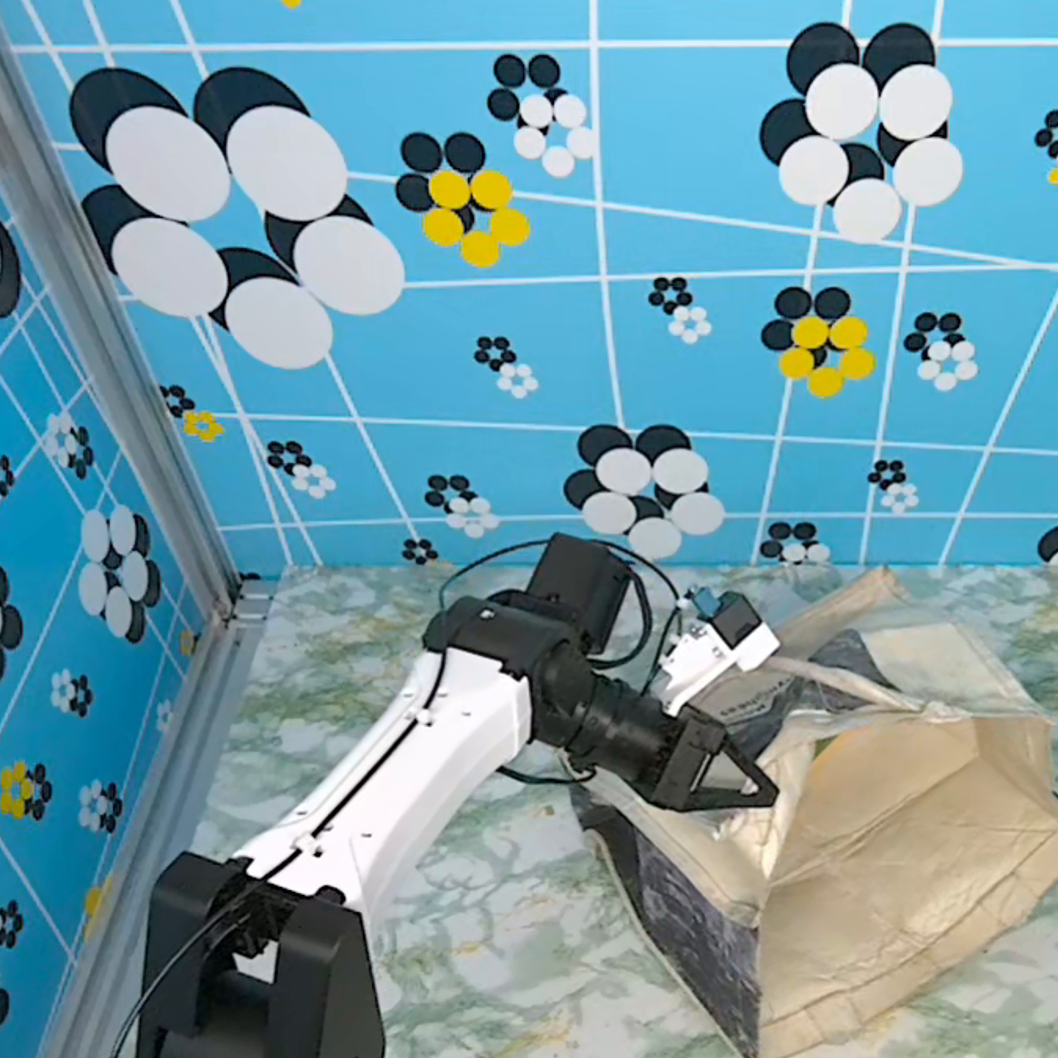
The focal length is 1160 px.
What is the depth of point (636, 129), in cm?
90.9
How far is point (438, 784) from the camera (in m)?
0.57
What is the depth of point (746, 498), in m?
1.20
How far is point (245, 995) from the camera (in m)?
0.53
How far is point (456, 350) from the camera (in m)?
1.06
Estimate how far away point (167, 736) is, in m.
1.17
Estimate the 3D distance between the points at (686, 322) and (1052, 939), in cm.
62.5
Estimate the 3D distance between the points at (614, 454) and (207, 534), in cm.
43.2
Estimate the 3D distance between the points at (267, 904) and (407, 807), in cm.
7.7
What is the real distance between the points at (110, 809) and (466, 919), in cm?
36.8
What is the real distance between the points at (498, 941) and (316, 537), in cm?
50.9
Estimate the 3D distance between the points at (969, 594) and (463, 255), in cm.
60.7
